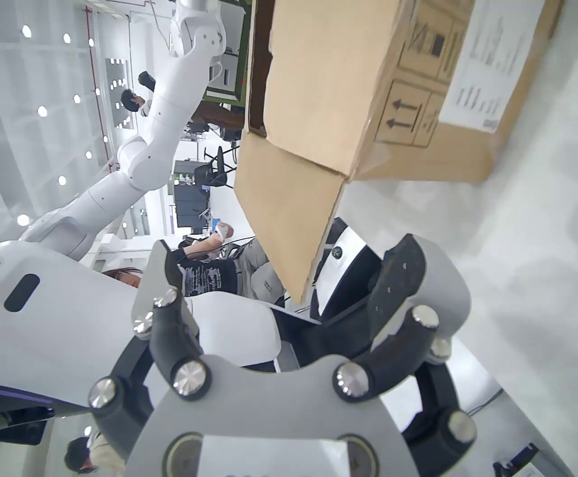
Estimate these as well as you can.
From the look of it, pixel (174, 367) is 6.1 centimeters from the camera.
Relative to the camera, pixel (482, 293) sits at a depth of 19.9 centimeters.
The depth of pixel (216, 184) is 332.4 centimeters.
